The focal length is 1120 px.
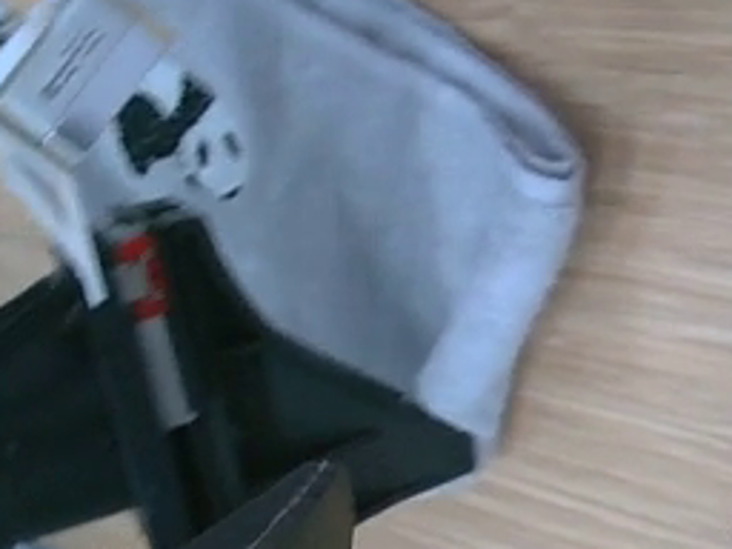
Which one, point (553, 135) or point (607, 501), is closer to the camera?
point (553, 135)

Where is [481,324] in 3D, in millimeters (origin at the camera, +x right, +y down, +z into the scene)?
(36, 15, 341)

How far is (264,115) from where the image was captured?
1.270 ft

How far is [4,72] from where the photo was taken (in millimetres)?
275

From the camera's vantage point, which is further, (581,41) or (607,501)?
(607,501)

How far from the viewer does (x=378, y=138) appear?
0.356 meters

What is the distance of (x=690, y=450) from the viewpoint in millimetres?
318

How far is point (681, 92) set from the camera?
0.952 ft

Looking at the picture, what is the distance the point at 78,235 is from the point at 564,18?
140 mm

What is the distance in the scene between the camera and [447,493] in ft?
1.291

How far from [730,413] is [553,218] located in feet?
0.245

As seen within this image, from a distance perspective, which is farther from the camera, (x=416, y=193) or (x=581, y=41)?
(x=416, y=193)

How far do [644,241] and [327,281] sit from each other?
120 millimetres

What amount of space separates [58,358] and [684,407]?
170mm

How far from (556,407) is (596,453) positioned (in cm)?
1.9

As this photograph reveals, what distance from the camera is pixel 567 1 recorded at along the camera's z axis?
0.308 metres

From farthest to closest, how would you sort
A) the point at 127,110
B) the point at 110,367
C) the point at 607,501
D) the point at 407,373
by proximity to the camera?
the point at 407,373 > the point at 607,501 > the point at 127,110 > the point at 110,367

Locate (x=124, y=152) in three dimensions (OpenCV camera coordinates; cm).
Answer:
(-6.1, -3.1, 31.0)

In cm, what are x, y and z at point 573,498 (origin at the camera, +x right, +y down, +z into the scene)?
(6.7, 7.3, 35.4)

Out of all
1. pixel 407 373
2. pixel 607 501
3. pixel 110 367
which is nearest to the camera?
pixel 110 367

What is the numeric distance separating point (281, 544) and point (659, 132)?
0.711 feet

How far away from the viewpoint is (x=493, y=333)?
0.340 metres

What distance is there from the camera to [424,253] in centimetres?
36.0
